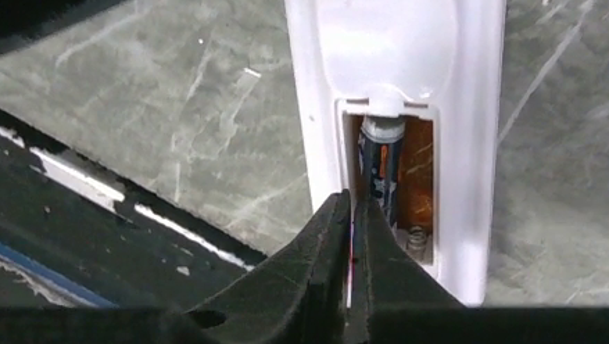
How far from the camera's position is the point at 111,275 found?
24.4 cm

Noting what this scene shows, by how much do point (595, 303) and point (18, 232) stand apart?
0.684ft

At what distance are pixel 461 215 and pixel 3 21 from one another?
0.106 metres

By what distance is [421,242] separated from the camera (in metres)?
0.157

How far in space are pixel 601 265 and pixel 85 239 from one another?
7.05 inches

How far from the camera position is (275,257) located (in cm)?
10.4

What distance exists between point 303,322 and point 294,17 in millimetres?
71

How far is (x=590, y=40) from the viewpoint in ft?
0.431

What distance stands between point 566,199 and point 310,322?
0.354 ft

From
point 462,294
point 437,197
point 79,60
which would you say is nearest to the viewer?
point 437,197

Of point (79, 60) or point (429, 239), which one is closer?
point (429, 239)

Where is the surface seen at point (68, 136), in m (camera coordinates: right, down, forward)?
(-0.076, -0.012, 0.207)

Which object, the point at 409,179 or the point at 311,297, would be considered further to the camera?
the point at 409,179

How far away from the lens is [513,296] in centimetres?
18.6

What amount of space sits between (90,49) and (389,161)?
3.83 inches

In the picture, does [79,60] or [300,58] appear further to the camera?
[79,60]

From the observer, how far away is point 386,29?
120mm

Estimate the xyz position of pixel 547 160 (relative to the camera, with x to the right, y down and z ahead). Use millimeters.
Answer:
(64, -3, 153)

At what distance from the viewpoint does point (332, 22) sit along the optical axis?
0.121 meters

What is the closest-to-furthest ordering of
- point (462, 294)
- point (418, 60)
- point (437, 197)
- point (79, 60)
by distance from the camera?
point (418, 60) → point (437, 197) → point (462, 294) → point (79, 60)

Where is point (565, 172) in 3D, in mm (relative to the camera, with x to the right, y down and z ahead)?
(70, 0, 154)

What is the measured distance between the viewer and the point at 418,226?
155mm

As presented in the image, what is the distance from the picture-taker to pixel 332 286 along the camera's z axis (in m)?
0.097
